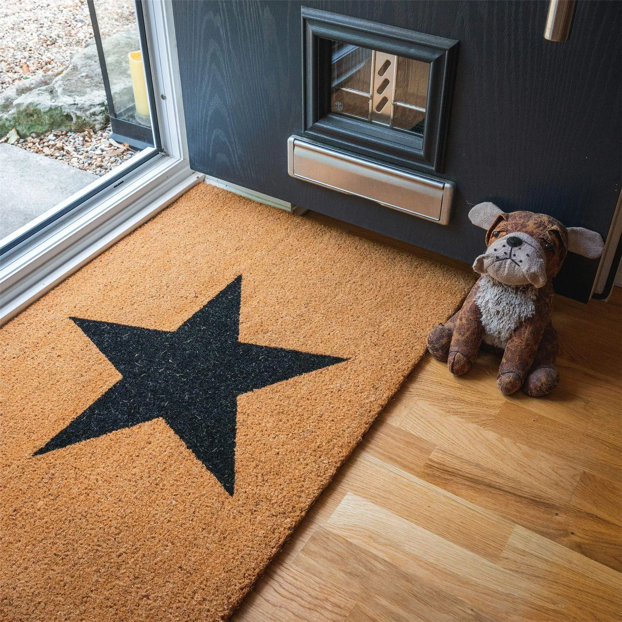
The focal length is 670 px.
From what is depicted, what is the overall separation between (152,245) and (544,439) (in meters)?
1.03

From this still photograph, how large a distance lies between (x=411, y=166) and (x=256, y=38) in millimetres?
466

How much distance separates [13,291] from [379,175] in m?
0.88

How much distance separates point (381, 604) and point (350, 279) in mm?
766

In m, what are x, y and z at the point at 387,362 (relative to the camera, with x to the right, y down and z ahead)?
(0.16, 0.11, 1.38)

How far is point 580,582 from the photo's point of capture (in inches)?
41.5

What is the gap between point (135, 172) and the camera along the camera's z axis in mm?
1852

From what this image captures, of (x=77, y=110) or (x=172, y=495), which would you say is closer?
(x=172, y=495)

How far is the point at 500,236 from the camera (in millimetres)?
1313

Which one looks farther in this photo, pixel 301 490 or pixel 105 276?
pixel 105 276

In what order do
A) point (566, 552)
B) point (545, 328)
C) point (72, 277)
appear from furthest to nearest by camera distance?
point (72, 277)
point (545, 328)
point (566, 552)

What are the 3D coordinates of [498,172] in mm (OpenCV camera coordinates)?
(386, -285, 1373)

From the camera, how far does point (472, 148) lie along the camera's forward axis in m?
1.38

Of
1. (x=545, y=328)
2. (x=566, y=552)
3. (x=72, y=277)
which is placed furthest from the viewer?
(x=72, y=277)

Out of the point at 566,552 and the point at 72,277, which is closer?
the point at 566,552

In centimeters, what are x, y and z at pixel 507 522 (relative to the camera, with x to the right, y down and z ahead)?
(33, 36, 113)

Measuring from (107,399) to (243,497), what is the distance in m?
0.36

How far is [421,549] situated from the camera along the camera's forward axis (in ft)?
3.59

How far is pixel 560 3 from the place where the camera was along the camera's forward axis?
96cm

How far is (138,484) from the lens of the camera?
3.83 ft

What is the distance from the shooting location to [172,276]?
1.59 m

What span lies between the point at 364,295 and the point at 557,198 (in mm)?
461

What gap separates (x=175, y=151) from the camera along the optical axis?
1913 mm
